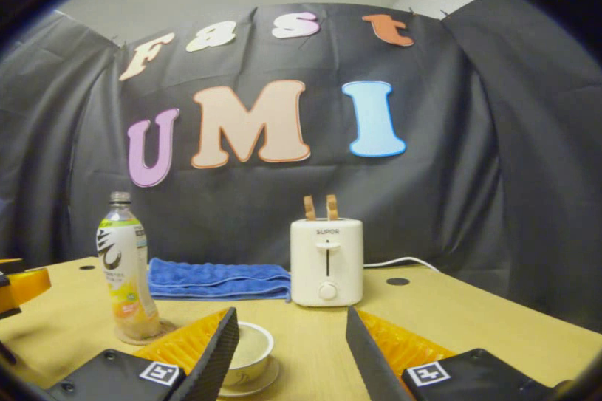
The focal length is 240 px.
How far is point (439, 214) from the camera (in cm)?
69.2
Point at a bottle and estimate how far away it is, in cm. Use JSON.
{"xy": [119, 238], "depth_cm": 22.9}
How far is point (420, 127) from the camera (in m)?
0.682
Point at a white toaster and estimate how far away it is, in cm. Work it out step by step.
Location: (326, 238)
Opposite edges: (290, 262), (363, 262)
Span in the image = 363 - 290 = 73 px
True span ≈ 13.4 cm
Distance = focal length × true span / span in the image = 240 × 13.4 / 73 = 44.1 cm
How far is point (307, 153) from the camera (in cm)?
73.3
